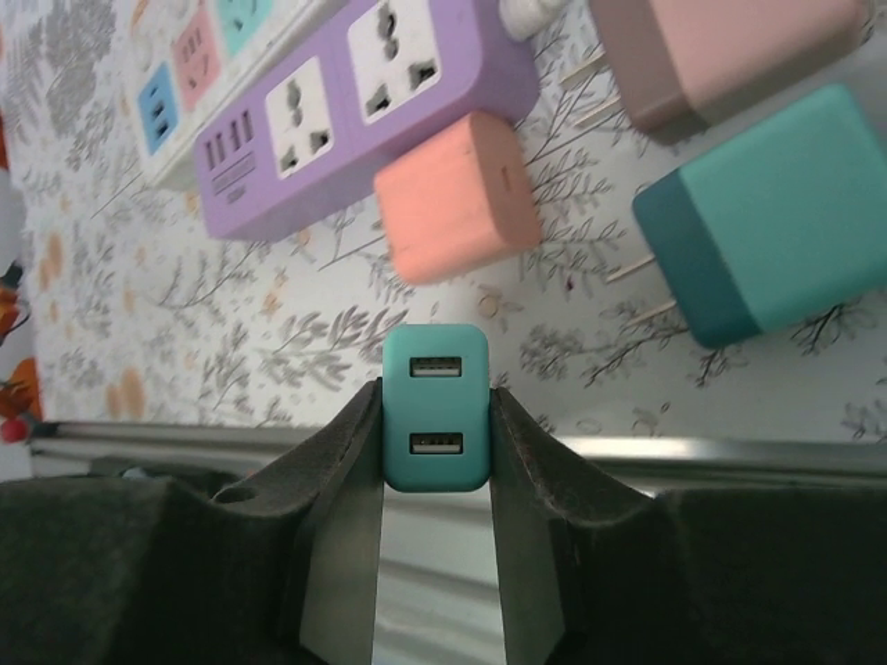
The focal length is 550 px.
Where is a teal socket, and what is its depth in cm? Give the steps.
Position in the image: (765, 232)
Opposite edges: (737, 137), (820, 310)
Size in pixels = √((820 − 737)² + (310 − 137)²) = 192 px
Physical size ≈ 3.9 cm
Depth = focal length × physical size / size in pixels = 550 × 3.9 / 192 = 11.2 cm
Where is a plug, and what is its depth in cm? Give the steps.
Position in the image: (435, 366)
Opposite edges: (436, 326), (436, 491)
Size in pixels = 491 − 326 = 165 px
Physical size ≈ 3.8 cm
Depth = focal length × physical size / size in pixels = 550 × 3.8 / 165 = 12.7 cm
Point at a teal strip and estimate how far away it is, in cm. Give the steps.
Position in the image: (672, 225)
Opposite edges: (651, 187), (732, 343)
Size in pixels = √((732 − 651)² + (343 − 187)²) = 176 px
Physical size ≈ 3.9 cm
Depth = focal length × physical size / size in pixels = 550 × 3.9 / 176 = 12.2 cm
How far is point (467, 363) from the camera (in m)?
0.129
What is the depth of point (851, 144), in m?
0.101
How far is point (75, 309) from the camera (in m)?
0.455
